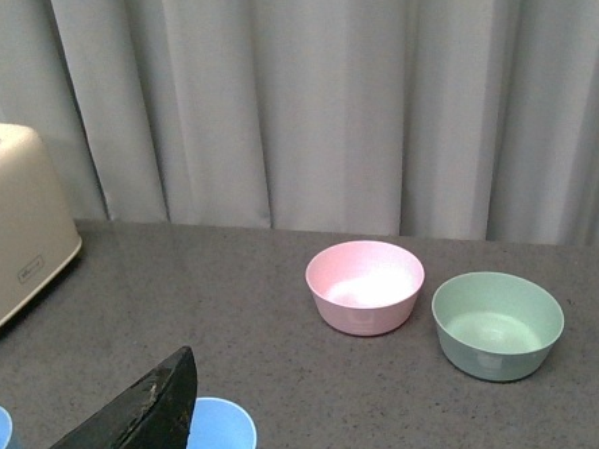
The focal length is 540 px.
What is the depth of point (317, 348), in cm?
51.3
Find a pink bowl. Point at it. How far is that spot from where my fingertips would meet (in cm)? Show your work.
Where the fingertips would meet: pixel (404, 361), depth ≈ 10.0 cm
Pink bowl: pixel (366, 282), depth ≈ 59.7 cm
Ahead = object depth - fingertip depth = 59.7 - 10.0 = 49.7 cm
Right of the fingertips ≈ -0.4 cm
Down from the fingertips ≈ 2.3 cm
Total distance = sqrt(ahead^2 + right^2 + down^2) = sqrt(49.7^2 + (-0.4)^2 + 2.3^2) = 49.8 cm
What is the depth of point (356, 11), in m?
0.557
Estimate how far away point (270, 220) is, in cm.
73.3
